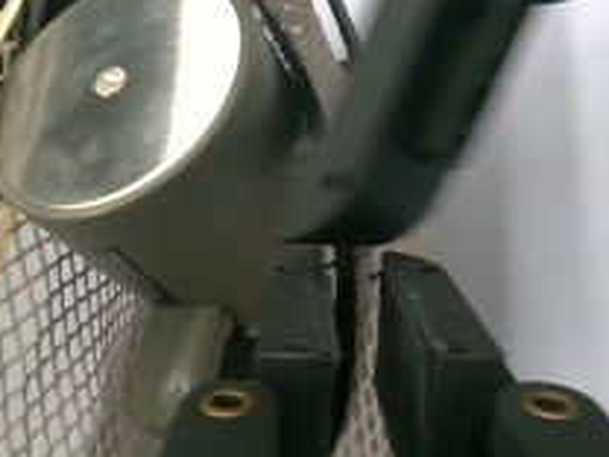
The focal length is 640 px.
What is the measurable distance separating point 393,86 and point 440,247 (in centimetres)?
21.4

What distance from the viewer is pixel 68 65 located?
0.119 meters

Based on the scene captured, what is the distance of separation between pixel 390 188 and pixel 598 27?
0.969 feet

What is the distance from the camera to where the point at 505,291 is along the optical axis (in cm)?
26.5

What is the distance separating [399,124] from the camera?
8.2 centimetres

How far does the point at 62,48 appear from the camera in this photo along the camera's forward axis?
0.380ft

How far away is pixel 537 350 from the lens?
245 mm

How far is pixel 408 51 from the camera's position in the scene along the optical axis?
3.26 inches

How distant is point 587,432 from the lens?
0.067 m

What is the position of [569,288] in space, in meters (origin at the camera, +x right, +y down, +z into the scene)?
(0.106, 0.024, 0.254)

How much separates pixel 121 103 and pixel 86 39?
0.48 inches

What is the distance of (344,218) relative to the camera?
7.2 centimetres

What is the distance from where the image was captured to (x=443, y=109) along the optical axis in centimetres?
8.7

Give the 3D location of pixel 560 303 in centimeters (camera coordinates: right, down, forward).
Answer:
(10.2, 3.0, 25.2)

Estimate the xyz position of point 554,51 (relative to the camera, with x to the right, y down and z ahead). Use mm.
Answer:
(124, -88, 324)
